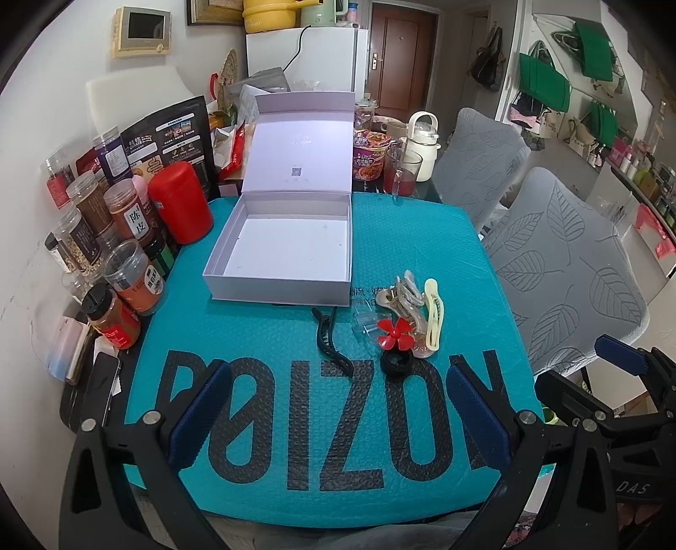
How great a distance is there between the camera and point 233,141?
0.500 metres

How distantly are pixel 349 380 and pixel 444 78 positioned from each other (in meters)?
3.746

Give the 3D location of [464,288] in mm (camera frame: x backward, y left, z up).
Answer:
(-418, -226, -3)

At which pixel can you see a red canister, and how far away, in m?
(180, 203), 0.401 m

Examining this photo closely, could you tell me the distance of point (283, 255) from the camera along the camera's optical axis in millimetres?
450

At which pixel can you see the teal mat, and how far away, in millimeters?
(270, 330), 362 millimeters

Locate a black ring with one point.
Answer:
[397,363]

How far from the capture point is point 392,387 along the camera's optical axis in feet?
1.036

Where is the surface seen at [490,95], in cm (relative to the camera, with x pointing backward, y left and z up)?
(-137.8, -124.1, 153.3)

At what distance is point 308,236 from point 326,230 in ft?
0.123

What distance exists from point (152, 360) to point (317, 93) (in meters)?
0.598

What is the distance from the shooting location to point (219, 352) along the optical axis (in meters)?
0.335

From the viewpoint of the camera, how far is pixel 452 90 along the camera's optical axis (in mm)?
2266

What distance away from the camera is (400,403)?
0.988ft

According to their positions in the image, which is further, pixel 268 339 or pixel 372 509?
pixel 268 339

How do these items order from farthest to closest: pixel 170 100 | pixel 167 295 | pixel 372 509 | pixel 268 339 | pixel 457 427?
pixel 170 100
pixel 167 295
pixel 268 339
pixel 457 427
pixel 372 509

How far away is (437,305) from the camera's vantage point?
1.157 feet

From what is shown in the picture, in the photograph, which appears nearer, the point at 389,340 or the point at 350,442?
the point at 350,442

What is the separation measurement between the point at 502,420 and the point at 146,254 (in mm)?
503

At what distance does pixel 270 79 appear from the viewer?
1.729 feet
